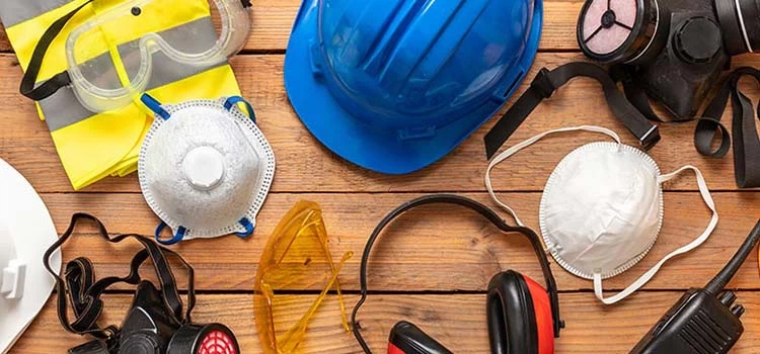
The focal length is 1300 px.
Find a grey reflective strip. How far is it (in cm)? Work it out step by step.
Location: (160, 75)
Endpoints: (45, 115), (215, 32)
Size in pixels = √((215 − 45)² + (115 − 32)²) = 189 px
Physical size ≈ 18.4 cm
Distance = focal length × physical size ÷ size in pixels = 1300 × 18.4 ÷ 189 = 126.6 cm
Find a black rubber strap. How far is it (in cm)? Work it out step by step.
Location: (558, 81)
Endpoints: (500, 119), (656, 125)
Size in pixels = √((656 − 500)² + (125 − 119)²) = 156 px
Physical size ≈ 15.4 cm
Distance = focal length × physical size ÷ size in pixels = 1300 × 15.4 ÷ 156 = 128.3 cm
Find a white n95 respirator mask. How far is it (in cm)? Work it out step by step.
Location: (605, 209)
Endpoints: (496, 157), (690, 250)
Size in pixels = √((690 − 496)² + (250 − 157)²) = 215 px
Physical size ≈ 21.0 cm
Distance = focal length × physical size ÷ size in pixels = 1300 × 21.0 ÷ 215 = 127.0 cm
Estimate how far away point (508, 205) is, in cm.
128.8
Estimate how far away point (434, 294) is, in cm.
127.6
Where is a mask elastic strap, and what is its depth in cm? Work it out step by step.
Location: (672, 254)
Endpoints: (612, 303), (709, 191)
Size in pixels = √((709 − 612)² + (303 − 191)²) = 148 px
Physical size ≈ 14.6 cm
Distance = focal length × physical size ÷ size in pixels = 1300 × 14.6 ÷ 148 = 128.2 cm
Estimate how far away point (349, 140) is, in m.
1.274
